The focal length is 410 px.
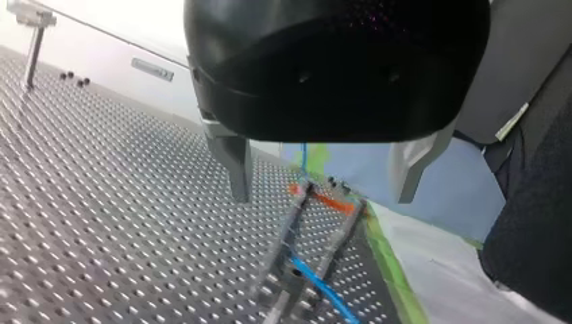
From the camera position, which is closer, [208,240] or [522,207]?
[208,240]

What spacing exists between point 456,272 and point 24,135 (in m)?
0.667

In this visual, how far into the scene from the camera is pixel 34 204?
36.3 cm

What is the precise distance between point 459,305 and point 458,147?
820 millimetres

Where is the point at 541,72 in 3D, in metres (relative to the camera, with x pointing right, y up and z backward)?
(0.742, 0.303, -1.216)

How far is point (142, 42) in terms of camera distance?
116.2 centimetres

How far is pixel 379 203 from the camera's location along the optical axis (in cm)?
101.4

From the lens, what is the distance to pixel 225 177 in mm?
617

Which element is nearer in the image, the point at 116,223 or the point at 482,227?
the point at 116,223

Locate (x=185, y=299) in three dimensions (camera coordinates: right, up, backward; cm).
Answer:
(-8.5, -10.1, -33.4)

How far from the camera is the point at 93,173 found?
18.03 inches

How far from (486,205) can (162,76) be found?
96.4 cm

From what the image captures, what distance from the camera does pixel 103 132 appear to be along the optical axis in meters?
0.574

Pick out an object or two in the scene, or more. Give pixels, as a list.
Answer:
- forked clip (286, 236)

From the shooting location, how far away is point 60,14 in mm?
1108

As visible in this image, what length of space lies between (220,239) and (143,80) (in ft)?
2.869

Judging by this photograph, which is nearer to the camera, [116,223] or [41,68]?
[116,223]

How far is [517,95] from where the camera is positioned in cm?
123.9
